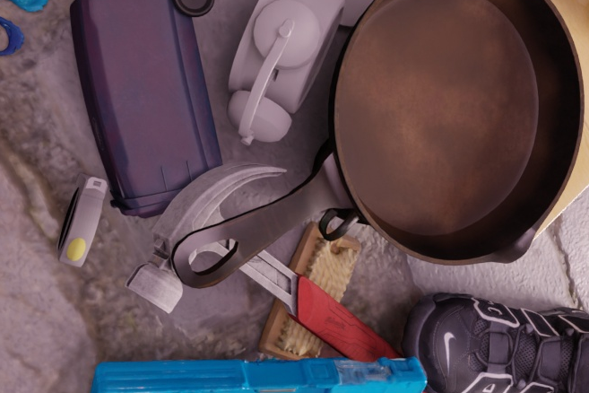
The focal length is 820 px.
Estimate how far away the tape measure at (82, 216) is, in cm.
59.2
